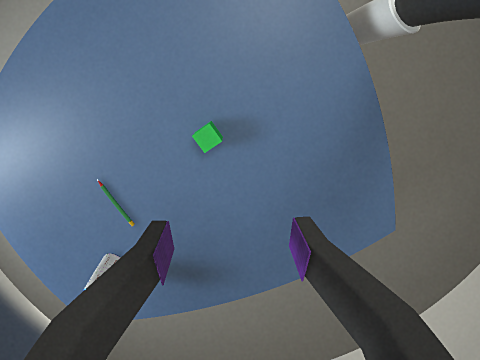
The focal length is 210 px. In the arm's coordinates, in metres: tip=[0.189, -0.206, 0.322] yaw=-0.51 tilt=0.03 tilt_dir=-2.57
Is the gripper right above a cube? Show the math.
Cube: at (207, 137)
Spot straight below the gripper: (231, 137)
Offset right in the picture ≈ -0.034 m
Offset up in the picture ≈ 0.009 m
Picture right, in the arm's axes = (cos(yaw), sin(yaw)) = (cos(-0.51), sin(-0.51)) = (0.873, -0.488)
Picture up, in the arm's axes = (-sin(yaw), cos(yaw)) = (0.488, 0.873)
Move = offset right × picture right + offset up × picture up = -0.034 × (0.873, -0.488) + 0.009 × (0.488, 0.873) = (-0.025, 0.024) m
New position = tip + move = (0.189, -0.206) + (-0.025, 0.024) = (0.164, -0.182) m
Distance to move = √((-0.025)² + 0.024²) = 0.035 m
Lined up (within 0.02 m)? 0.035 ≥ 0.02, so no
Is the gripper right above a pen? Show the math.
Pen: at (116, 204)
Spot straight below the gripper: (231, 137)
Offset right in the picture ≈ -0.226 m
Offset up in the picture ≈ -0.115 m
Picture right, in the arm's axes = (cos(yaw), sin(yaw)) = (cos(-0.51), sin(-0.51)) = (0.873, -0.488)
Picture up, in the arm's axes = (-sin(yaw), cos(yaw)) = (0.488, 0.873)
Move = offset right × picture right + offset up × picture up = -0.226 × (0.873, -0.488) + (-0.115) × (0.488, 0.873) = (-0.253, 0.010) m
New position = tip + move = (0.189, -0.206) + (-0.253, 0.010) = (-0.064, -0.196) m
Distance to move = √((-0.253)² + 0.010²) = 0.253 m
Lined up (within 0.02 m)? 0.253 ≥ 0.02, so no
